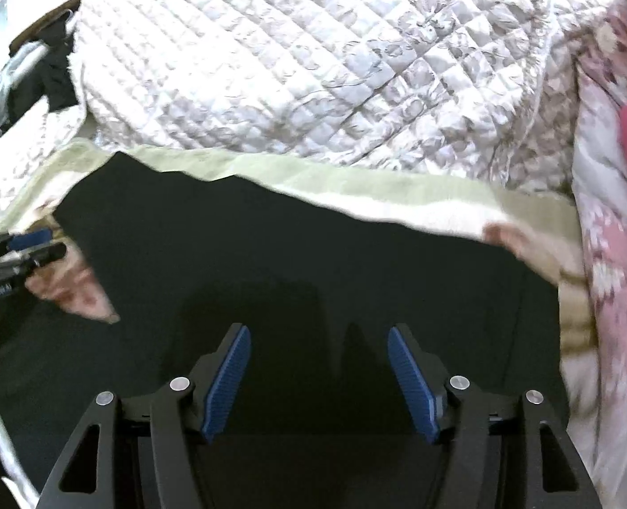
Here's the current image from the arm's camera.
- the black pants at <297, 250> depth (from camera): 199mm
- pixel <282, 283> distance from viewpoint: 187mm
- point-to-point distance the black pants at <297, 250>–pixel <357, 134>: 195mm
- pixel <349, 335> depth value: 162mm
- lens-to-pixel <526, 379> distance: 119mm
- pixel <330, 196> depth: 269mm
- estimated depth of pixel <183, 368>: 157mm
